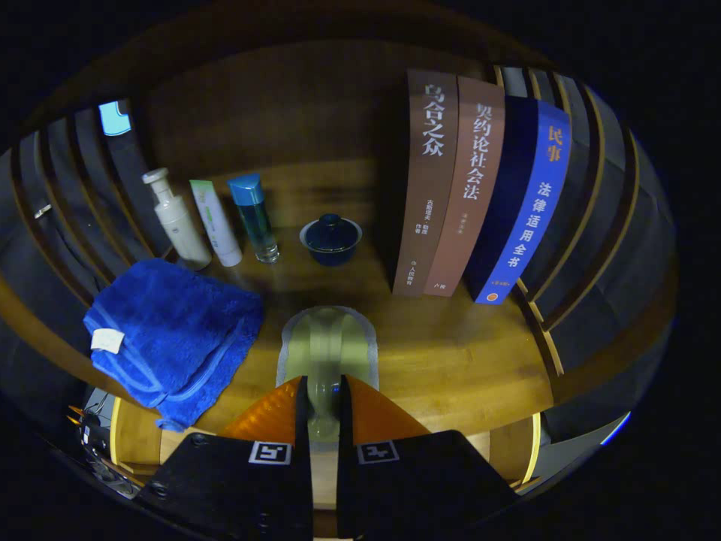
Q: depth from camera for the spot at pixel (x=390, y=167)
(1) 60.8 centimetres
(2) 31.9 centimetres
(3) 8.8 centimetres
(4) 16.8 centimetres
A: (2)
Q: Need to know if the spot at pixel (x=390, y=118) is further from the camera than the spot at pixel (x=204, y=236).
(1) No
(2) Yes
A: (1)
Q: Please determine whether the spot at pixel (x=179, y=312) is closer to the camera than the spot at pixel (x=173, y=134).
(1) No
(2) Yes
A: (2)
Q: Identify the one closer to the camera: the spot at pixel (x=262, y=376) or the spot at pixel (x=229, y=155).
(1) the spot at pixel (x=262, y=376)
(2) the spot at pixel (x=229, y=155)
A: (1)
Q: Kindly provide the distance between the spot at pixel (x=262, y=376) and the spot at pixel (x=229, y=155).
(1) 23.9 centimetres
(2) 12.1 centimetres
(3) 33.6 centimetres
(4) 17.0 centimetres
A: (3)
